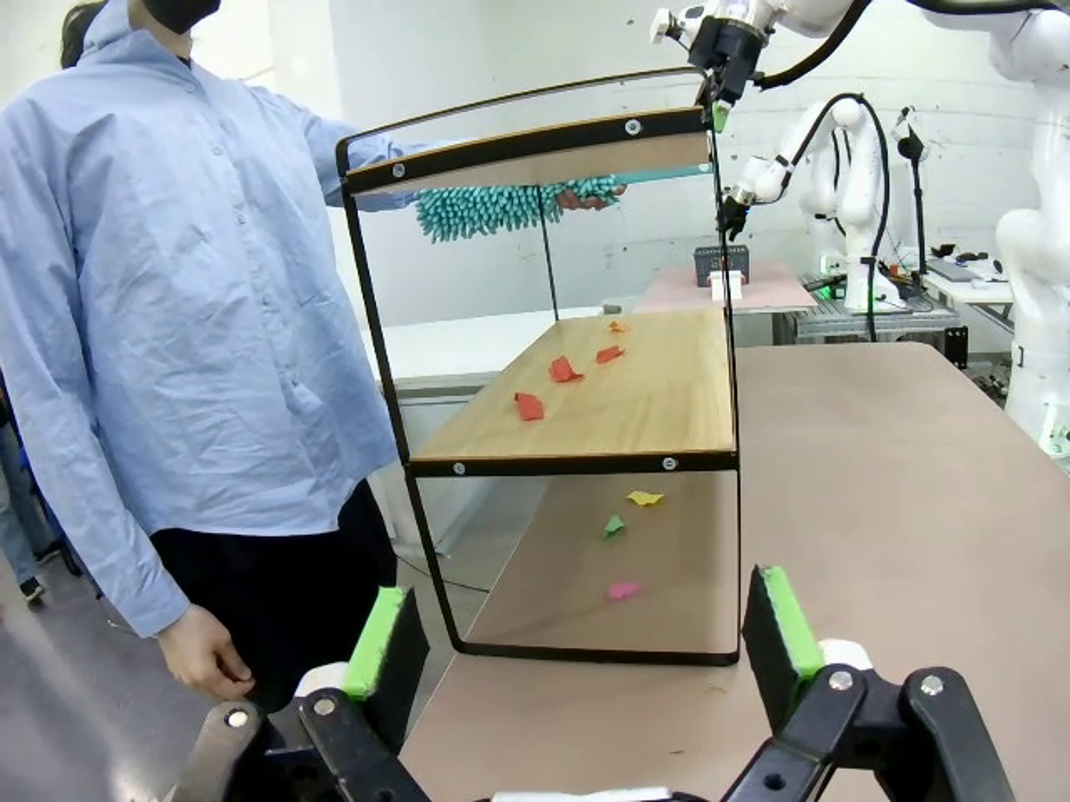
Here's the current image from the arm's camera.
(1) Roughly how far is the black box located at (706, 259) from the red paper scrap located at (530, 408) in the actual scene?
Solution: 1947 mm.
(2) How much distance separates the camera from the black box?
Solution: 2176 mm.
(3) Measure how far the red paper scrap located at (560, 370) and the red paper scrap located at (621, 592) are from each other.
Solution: 188 mm.
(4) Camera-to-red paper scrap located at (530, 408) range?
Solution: 430 mm.
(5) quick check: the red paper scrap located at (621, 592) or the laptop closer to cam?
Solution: The red paper scrap.
